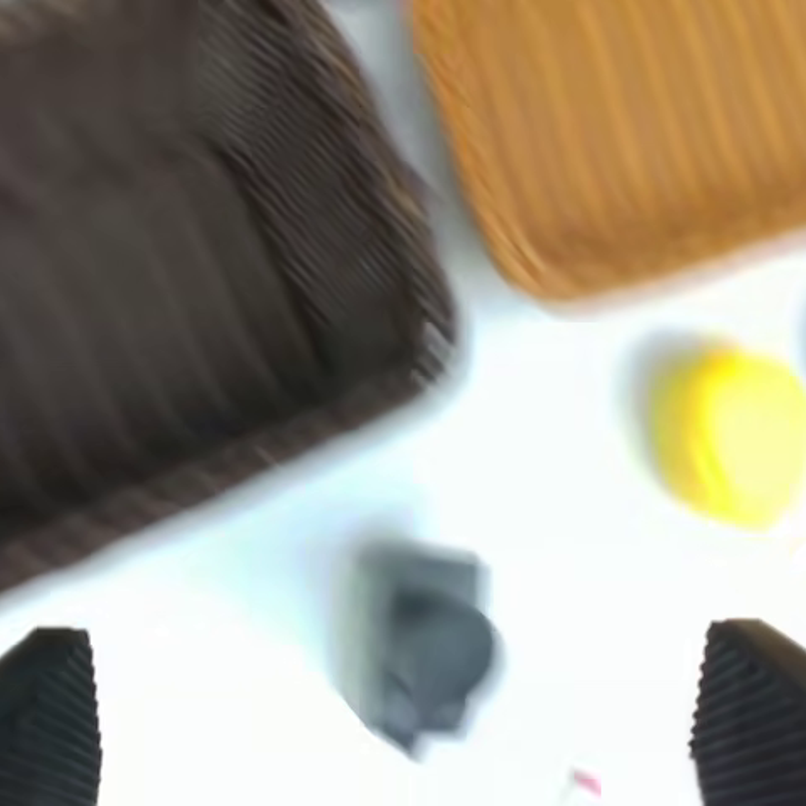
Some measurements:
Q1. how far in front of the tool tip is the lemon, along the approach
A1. Depth-wise, along the approach, the lemon lies in front of the fingers by 277 millimetres.

